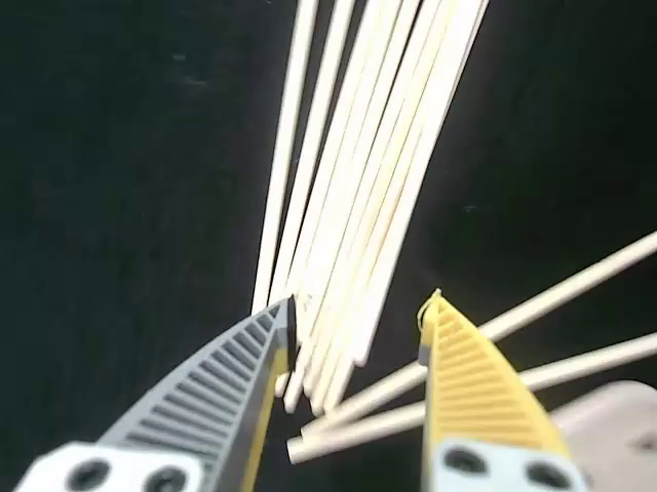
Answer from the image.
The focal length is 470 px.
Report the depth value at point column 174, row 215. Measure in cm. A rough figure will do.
roughly 19 cm
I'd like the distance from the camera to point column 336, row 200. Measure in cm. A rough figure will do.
roughly 18 cm
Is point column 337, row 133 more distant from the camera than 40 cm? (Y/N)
N
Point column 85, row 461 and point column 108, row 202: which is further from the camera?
point column 108, row 202
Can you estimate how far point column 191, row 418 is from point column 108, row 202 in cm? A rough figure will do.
roughly 13 cm
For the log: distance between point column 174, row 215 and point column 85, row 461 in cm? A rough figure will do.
roughly 13 cm
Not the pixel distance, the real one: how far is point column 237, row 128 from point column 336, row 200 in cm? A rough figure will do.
roughly 5 cm
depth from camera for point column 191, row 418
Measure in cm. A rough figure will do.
roughly 9 cm
